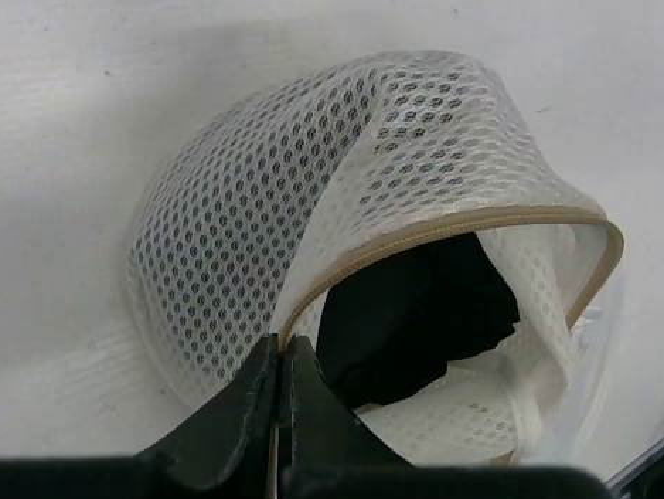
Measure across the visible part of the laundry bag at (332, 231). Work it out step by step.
Actual size ≈ 17.7 cm
Endpoints: (151, 186), (590, 297)
Size in the image = sqrt((590 - 151)^2 + (297 - 186)^2) = 453 px
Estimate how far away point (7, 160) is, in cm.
18.9
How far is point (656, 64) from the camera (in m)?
0.362
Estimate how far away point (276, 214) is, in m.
0.189
